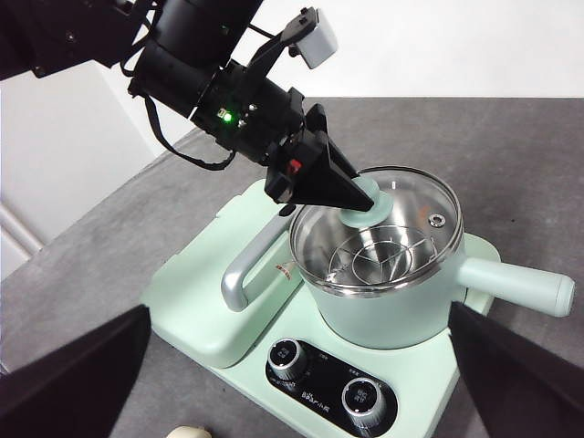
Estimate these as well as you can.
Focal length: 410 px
(1) Pixel [261, 318] or pixel [297, 123], which one's closer?
Solution: pixel [297, 123]
(2) Pixel [356, 410] or pixel [251, 346], which one's closer?
Solution: pixel [356, 410]
(3) Pixel [306, 78] or pixel [514, 122], which one's closer?
Solution: pixel [514, 122]
(4) how far away is pixel [433, 37] from the camera in this shot
Use centimetres. Just the number.
Solution: 70.4
(5) How far apart are pixel [356, 410] and pixel [433, 37] in real space, point to point, in centimetres? Just the number.
Solution: 62.2
(6) how far is pixel [261, 318] from pixel [251, 346] in real life
Use centimetres. Just the number.
Solution: 2.9
(7) How far do you reckon pixel [514, 122] is from pixel [306, 78], in centimetres? Just the number.
Solution: 46.4
